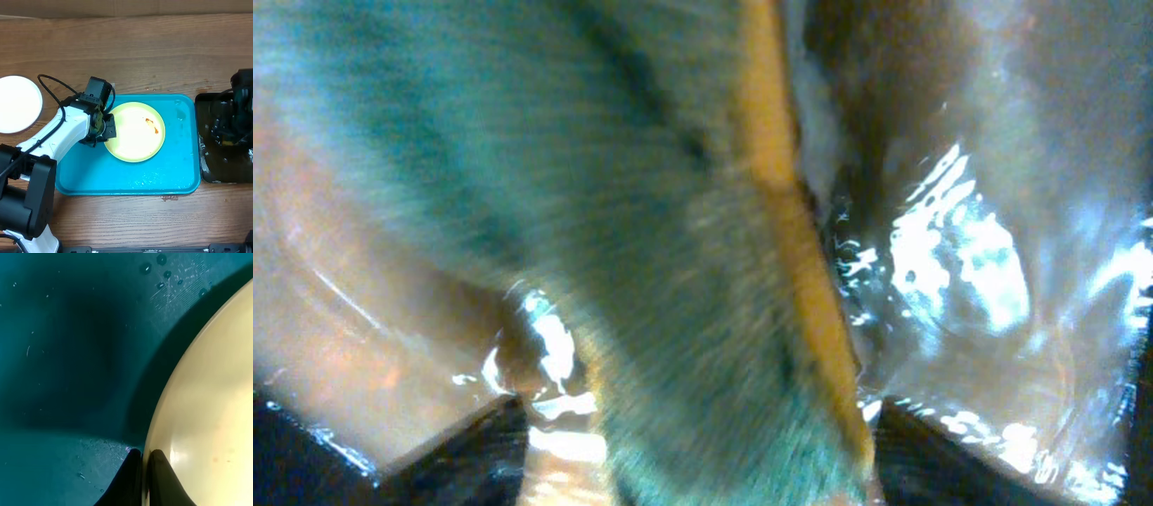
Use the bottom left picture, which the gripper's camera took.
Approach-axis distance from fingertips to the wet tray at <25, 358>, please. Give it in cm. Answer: 1.2
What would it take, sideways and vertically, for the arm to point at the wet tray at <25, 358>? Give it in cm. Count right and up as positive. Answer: (-4.6, +4.1)
